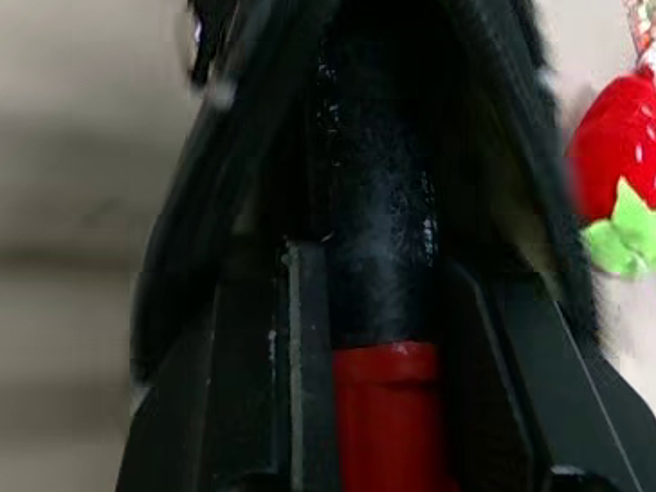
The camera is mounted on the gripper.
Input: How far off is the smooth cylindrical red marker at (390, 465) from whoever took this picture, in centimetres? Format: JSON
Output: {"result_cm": 7.8}
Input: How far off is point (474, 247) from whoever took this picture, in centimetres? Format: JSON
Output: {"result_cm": 8.7}
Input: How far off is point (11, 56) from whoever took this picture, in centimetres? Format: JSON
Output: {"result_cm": 15.7}
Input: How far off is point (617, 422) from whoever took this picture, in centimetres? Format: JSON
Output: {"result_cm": 6.6}
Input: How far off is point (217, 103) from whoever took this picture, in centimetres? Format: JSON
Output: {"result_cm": 7.3}
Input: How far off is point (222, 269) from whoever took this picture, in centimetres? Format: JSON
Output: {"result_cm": 7.9}
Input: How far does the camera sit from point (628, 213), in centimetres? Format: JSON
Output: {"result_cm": 36.4}
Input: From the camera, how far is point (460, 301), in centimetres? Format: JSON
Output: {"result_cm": 8.0}
